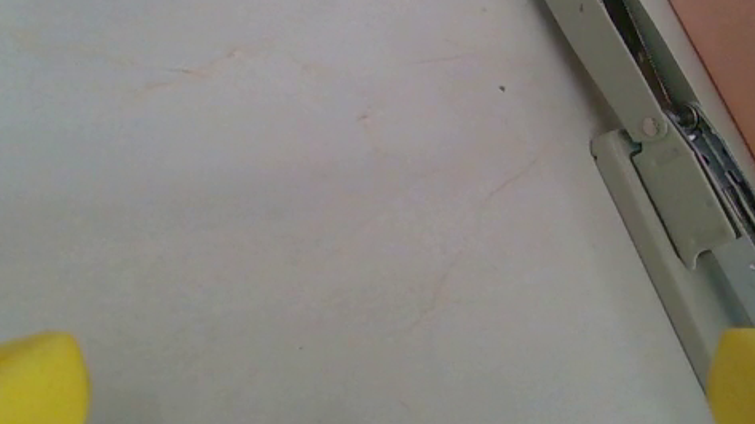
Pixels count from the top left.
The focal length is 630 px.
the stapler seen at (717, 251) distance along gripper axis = 84 millimeters
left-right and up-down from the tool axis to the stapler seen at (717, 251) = Right: 97 millimeters; down: 42 millimeters
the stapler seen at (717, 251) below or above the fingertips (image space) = Above
